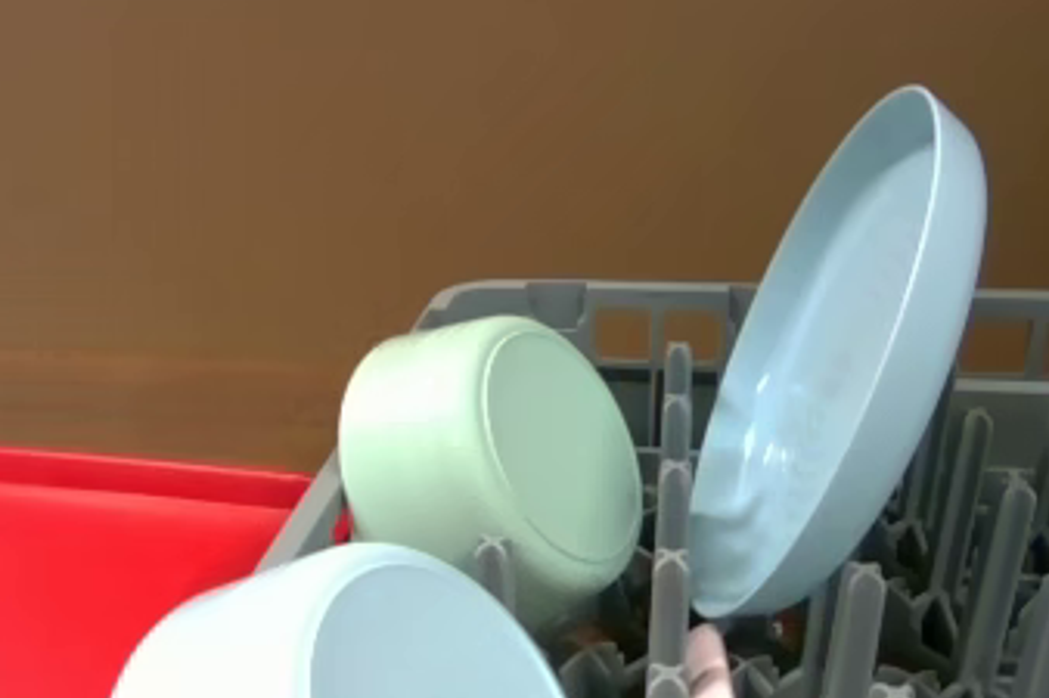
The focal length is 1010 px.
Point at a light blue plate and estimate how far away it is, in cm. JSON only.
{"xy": [845, 345], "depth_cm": 37.9}
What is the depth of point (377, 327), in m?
0.656
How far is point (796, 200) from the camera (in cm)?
57.1
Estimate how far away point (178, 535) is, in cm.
47.8
